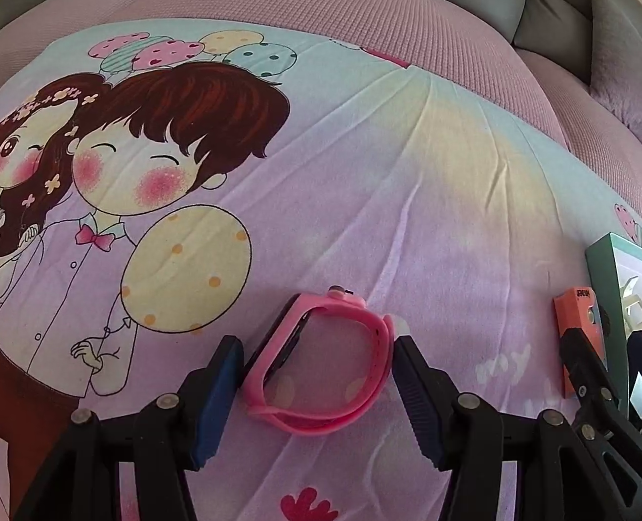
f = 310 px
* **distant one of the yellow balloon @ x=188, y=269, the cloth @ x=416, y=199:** cloth
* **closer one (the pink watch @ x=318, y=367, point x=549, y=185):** pink watch @ x=318, y=367
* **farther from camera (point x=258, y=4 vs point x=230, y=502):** point x=258, y=4
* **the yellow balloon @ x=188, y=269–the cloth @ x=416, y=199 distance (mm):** 126
